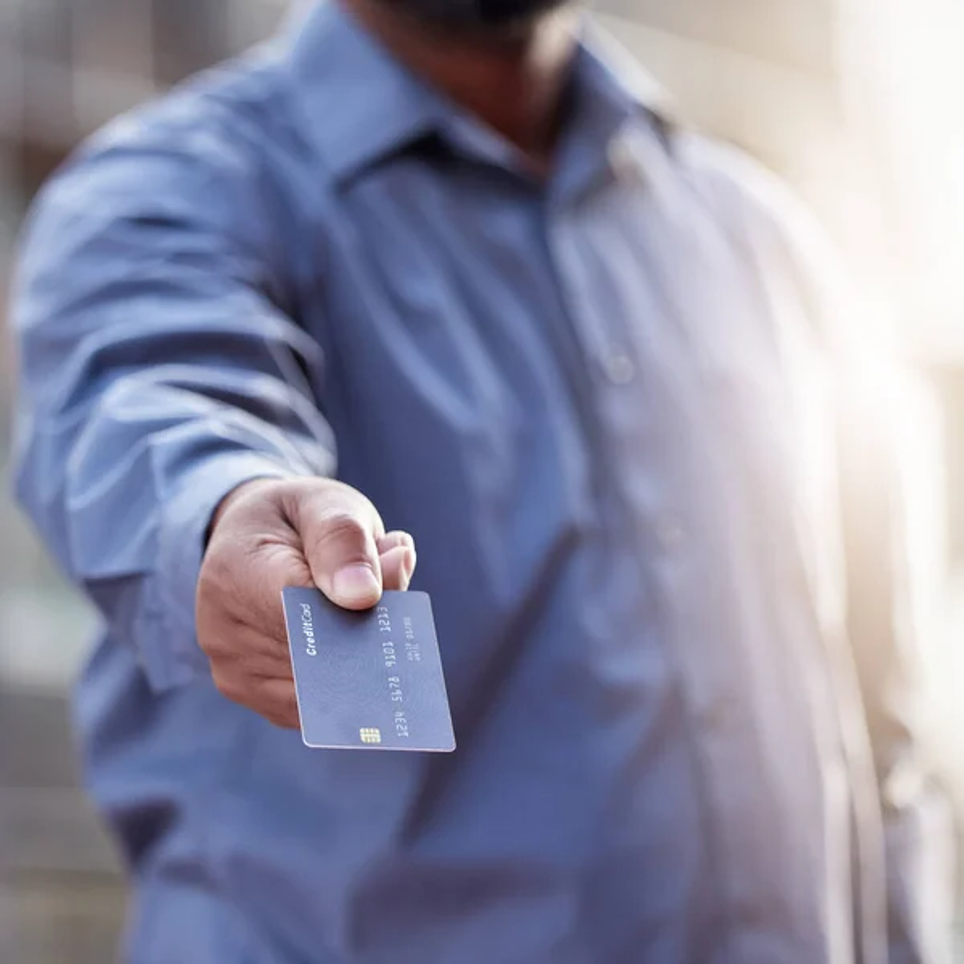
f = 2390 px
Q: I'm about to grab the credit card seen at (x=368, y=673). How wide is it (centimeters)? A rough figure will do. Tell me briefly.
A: The real-world width of the credit card seen at (x=368, y=673) is close to 9 centimeters.
